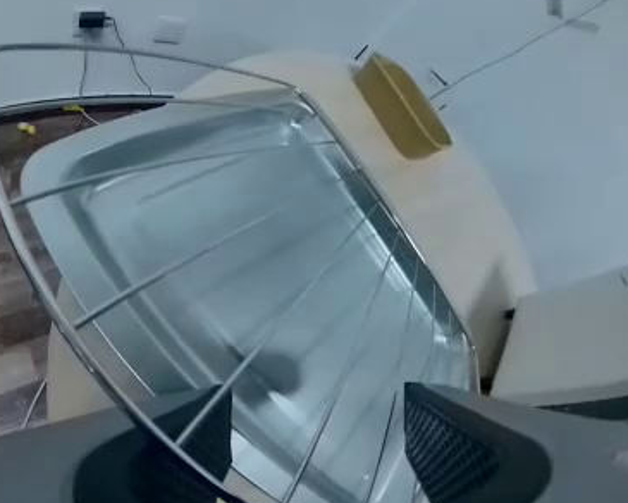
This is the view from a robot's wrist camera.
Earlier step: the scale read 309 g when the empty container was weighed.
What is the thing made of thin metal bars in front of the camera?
It is a wire rack.
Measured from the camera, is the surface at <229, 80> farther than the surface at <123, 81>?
no
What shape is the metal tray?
It is roughly rectangular with rounded corners and a raised rim.
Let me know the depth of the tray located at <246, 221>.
about 16.5 cm
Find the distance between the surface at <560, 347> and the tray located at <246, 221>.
about 35.1 cm
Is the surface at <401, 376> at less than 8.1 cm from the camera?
no
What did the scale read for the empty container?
309 g
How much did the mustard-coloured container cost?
The photo can't show what it cost, so I can't tell.
